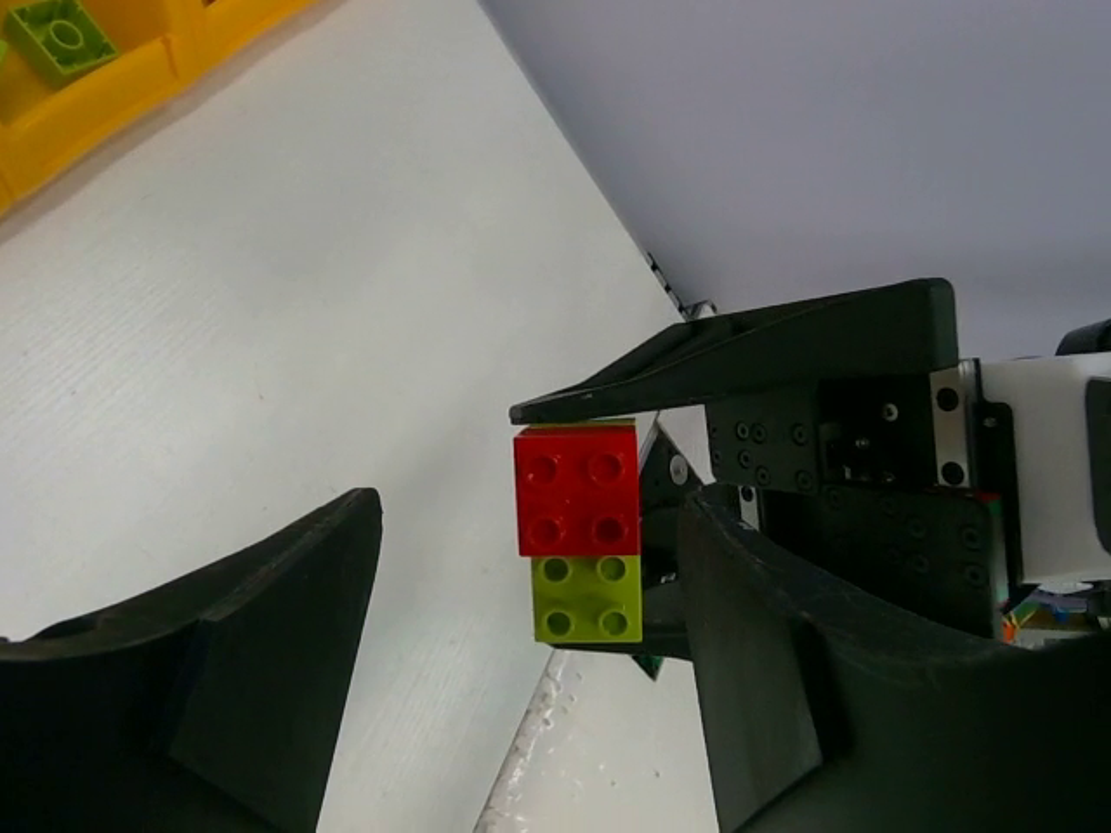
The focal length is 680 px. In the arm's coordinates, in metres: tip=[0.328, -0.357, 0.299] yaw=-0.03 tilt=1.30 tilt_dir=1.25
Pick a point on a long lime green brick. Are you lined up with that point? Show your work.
Long lime green brick: at (59, 39)
Going straight down, the gripper lands at: (134, 569)
Gap right in the picture ≈ -0.080 m
Gap up in the picture ≈ 0.243 m
Picture right, in the arm's axes = (cos(yaw), sin(yaw)) = (cos(-0.03), sin(-0.03)) = (1.000, -0.030)
Picture up, in the arm's axes = (-sin(yaw), cos(yaw)) = (0.030, 1.000)
Move = gap right × picture right + gap up × picture up = -0.080 × (1.000, -0.030) + 0.243 × (0.030, 1.000) = (-0.073, 0.245) m
Target = tip + move = (0.328, -0.357) + (-0.073, 0.245) = (0.255, -0.112) m
Distance to move = √((-0.073)² + 0.245²) = 0.256 m
Lined up (within 0.02 m)? 0.256 ≥ 0.02, so no
